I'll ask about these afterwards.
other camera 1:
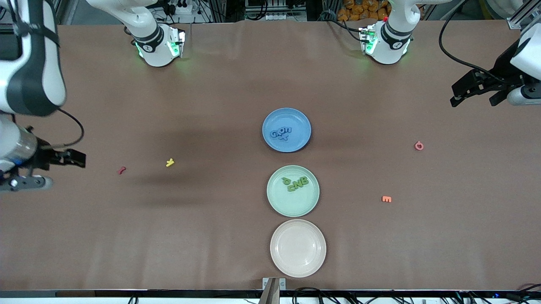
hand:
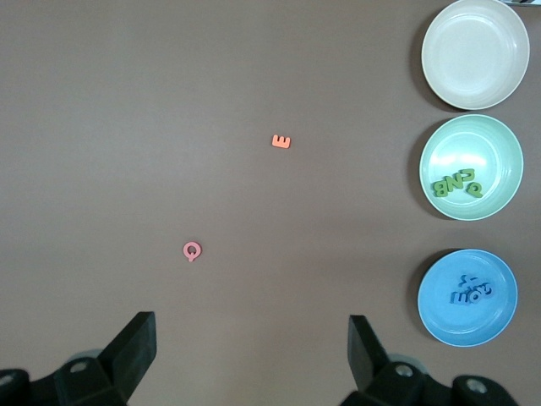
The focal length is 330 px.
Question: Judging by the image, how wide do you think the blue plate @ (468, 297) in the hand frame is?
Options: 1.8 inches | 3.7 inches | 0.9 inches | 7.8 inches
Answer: 7.8 inches

